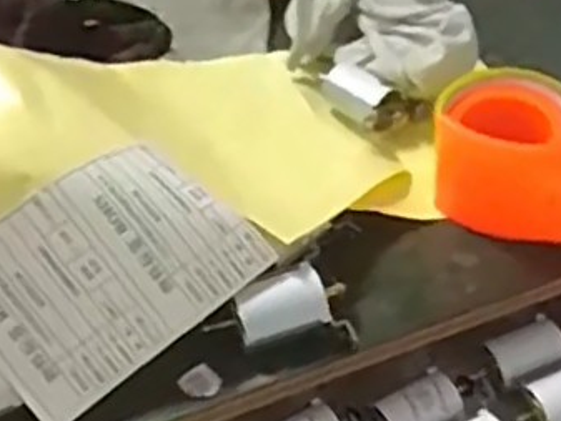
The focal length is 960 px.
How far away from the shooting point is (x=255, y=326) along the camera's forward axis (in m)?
0.50

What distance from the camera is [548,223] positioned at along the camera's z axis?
0.56 meters

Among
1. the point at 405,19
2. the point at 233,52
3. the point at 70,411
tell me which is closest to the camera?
the point at 70,411

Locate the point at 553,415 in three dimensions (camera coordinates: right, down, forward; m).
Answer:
(0.158, 0.119, 0.544)

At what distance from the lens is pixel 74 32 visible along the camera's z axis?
0.69 metres

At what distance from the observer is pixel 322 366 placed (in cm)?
51.7

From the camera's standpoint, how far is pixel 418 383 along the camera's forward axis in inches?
21.89

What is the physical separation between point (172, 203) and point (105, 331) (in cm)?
7.6

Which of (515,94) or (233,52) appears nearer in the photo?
(515,94)

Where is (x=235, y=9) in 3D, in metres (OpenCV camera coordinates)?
(-0.034, -0.155, 0.747)

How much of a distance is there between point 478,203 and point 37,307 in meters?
0.26

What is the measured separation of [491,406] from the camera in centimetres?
55.0

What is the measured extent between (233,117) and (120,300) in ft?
0.76

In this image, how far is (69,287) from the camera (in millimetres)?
488

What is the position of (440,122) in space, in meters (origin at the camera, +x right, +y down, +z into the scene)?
(0.097, -0.054, 0.582)

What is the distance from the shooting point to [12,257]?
484mm

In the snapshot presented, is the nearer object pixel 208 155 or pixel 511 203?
pixel 511 203

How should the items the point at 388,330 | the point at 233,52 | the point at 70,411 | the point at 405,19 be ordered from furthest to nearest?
1. the point at 233,52
2. the point at 405,19
3. the point at 388,330
4. the point at 70,411

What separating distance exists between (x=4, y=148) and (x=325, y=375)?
0.20 meters

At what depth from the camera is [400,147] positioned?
2.123ft

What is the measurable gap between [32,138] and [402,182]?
228 mm

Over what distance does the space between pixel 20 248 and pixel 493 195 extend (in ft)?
0.89

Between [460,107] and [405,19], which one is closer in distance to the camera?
[460,107]
